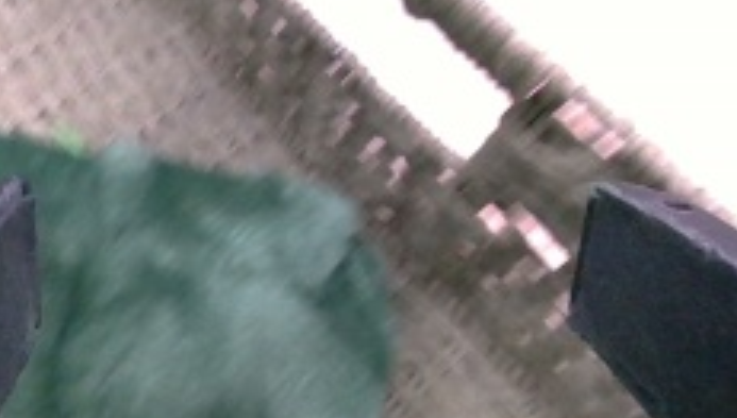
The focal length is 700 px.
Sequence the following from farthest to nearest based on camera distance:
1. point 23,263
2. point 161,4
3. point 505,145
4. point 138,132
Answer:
point 161,4 > point 138,132 > point 505,145 > point 23,263

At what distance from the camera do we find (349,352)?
19.8 centimetres

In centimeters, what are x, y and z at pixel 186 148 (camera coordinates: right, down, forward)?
(-6.2, -2.1, 22.9)

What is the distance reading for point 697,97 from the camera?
0.285 meters

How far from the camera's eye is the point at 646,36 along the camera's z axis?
29.3 cm

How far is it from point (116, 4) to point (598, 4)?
19.2 cm

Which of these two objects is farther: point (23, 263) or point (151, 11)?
point (151, 11)

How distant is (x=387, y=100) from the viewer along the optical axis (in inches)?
6.92

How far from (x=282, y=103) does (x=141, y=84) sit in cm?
5.3

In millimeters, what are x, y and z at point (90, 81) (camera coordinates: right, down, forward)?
(-98, -45, 232)

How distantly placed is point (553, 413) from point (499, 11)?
0.437ft

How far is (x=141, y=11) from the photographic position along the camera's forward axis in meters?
0.246

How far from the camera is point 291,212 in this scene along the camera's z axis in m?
0.207

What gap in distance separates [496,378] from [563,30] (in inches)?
5.64

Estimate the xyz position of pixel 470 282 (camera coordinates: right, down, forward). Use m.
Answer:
(0.028, 0.021, 0.207)

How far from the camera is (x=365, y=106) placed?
18.6cm

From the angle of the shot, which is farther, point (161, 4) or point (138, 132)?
point (161, 4)

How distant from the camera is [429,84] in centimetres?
26.4

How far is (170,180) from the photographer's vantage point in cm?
20.0

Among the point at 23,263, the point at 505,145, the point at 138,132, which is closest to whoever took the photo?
the point at 23,263

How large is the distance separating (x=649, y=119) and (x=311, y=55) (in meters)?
0.146

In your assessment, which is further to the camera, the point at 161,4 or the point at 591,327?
the point at 161,4

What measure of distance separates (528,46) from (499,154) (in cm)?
3.2
